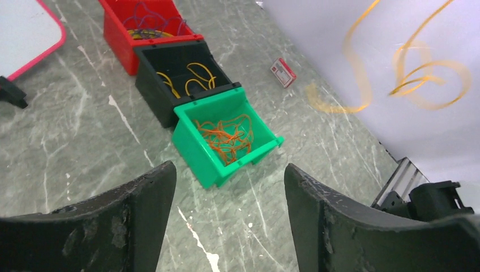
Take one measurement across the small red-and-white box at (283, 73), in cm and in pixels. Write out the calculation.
Actual size ≈ 7.1 cm
Opposite edges: (274, 62), (291, 83)
Size in pixels = √((291 − 274)² + (83 − 62)²) = 27 px
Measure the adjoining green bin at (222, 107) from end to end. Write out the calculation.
Actual size ≈ 11.8 cm
Opposite edges: (200, 100), (244, 164)
Size in pixels = √((244 − 200)² + (164 − 100)²) = 78 px
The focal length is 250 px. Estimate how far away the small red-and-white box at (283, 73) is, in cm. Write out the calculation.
Depth = focal length × actual size ÷ size in pixels = 250 × 7.1 ÷ 27 = 65.7 cm
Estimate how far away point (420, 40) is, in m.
0.61
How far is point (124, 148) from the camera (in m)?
0.36
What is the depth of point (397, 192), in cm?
61.2
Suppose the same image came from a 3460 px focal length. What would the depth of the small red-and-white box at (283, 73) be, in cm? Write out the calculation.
Depth = focal length × actual size ÷ size in pixels = 3460 × 7.1 ÷ 27 = 909.9 cm
